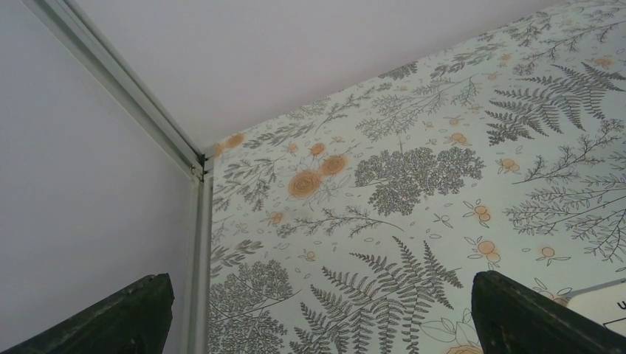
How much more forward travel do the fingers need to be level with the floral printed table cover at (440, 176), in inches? 8.7 inches
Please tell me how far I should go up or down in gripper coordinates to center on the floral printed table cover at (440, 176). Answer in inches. down: 2.6 inches
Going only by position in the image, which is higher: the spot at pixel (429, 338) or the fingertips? the fingertips
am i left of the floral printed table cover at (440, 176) yes
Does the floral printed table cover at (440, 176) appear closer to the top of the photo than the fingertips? yes
